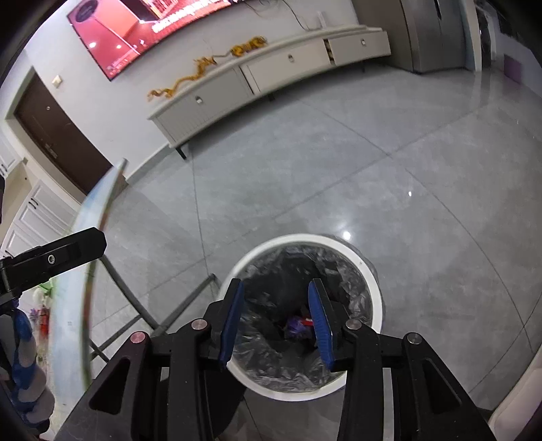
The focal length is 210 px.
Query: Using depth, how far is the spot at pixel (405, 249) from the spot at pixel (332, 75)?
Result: 1465 millimeters
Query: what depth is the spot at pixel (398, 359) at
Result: 60 millimeters
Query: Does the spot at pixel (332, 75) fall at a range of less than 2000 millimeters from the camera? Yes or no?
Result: yes
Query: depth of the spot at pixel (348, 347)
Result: 68 millimeters
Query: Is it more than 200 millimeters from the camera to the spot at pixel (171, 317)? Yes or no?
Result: yes
